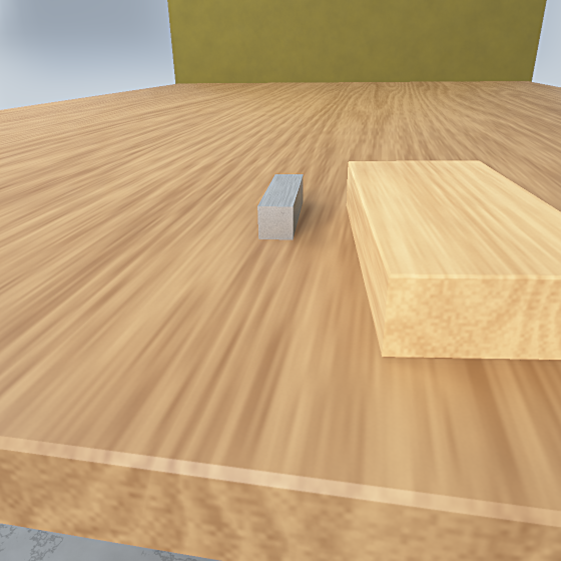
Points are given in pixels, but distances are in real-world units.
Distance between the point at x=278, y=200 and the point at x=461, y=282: 12.3 cm
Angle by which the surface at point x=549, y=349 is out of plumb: 0 degrees
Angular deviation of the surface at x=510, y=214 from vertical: 90 degrees
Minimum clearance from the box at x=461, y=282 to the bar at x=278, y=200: 2.6 cm
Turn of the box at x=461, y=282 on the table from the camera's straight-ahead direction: 4 degrees
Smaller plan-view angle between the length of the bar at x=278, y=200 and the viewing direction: 7 degrees
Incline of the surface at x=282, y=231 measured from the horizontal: 90 degrees
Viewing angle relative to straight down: 65 degrees
